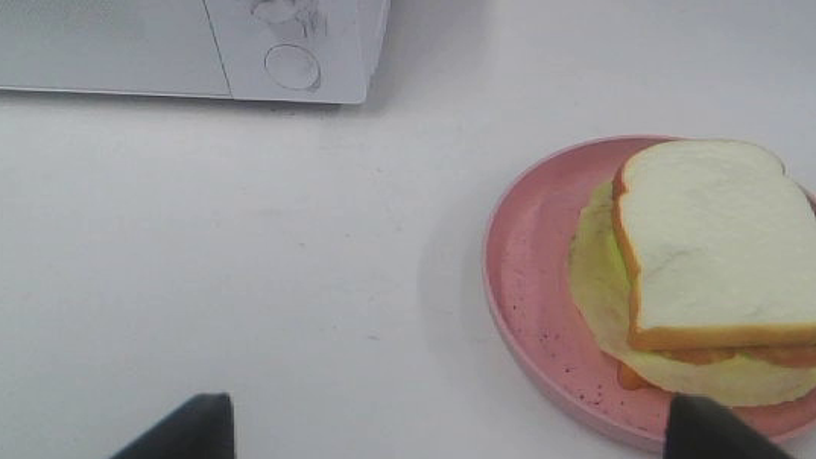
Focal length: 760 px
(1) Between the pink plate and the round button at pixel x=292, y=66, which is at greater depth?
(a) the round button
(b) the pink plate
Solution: a
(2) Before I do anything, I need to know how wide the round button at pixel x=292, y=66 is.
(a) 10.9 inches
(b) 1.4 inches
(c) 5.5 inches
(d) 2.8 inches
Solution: b
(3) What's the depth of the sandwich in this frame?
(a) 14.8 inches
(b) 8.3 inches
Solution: a
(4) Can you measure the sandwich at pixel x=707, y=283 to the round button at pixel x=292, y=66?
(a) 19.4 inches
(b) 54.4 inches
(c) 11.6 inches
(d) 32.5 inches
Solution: c
